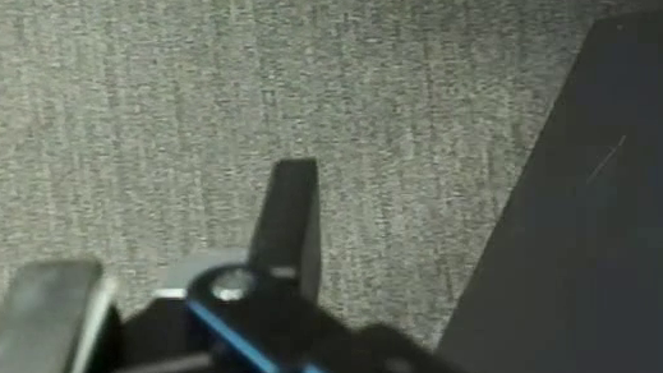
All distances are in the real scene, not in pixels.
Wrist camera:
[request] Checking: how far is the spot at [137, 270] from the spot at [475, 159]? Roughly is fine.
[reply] ~32 centimetres
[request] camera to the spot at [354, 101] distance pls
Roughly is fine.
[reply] ~83 centimetres
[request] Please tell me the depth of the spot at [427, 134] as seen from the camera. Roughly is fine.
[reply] ~83 centimetres
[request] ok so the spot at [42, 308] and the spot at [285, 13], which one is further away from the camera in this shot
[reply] The spot at [285, 13]
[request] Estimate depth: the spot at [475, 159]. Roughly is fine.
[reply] ~82 centimetres
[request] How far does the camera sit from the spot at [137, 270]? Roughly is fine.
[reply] ~88 centimetres
